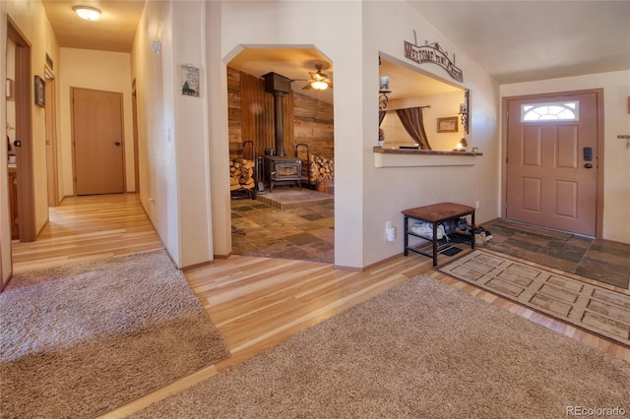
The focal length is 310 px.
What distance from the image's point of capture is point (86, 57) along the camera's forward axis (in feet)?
18.2

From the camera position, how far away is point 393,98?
6.25 meters

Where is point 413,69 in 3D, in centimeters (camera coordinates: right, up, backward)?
(94, 133, -295)

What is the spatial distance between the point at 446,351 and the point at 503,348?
0.30m

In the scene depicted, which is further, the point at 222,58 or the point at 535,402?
the point at 222,58

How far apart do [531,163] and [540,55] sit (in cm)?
152

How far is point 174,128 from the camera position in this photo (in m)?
2.41

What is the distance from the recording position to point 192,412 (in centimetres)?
115

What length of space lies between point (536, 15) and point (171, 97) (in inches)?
124

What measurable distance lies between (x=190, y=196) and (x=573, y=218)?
4654 mm

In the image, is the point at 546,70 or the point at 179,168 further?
the point at 546,70

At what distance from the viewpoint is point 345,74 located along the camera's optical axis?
2449 millimetres

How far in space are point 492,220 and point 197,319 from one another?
170 inches

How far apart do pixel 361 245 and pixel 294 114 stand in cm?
502

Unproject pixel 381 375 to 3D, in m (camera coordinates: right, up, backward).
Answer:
(0.29, -0.73, -1.36)

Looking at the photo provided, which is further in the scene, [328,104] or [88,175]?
[328,104]

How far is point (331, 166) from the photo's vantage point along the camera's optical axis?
7.07 m

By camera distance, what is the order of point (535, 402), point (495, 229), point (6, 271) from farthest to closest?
point (495, 229), point (6, 271), point (535, 402)

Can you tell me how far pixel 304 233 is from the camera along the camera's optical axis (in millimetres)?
3686

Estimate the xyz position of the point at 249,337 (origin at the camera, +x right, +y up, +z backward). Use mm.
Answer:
(-346, -679, -1641)

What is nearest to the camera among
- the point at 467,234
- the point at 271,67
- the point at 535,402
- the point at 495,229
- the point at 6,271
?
the point at 535,402

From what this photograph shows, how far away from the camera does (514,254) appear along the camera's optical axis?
3.11 metres

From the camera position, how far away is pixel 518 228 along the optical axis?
417 cm
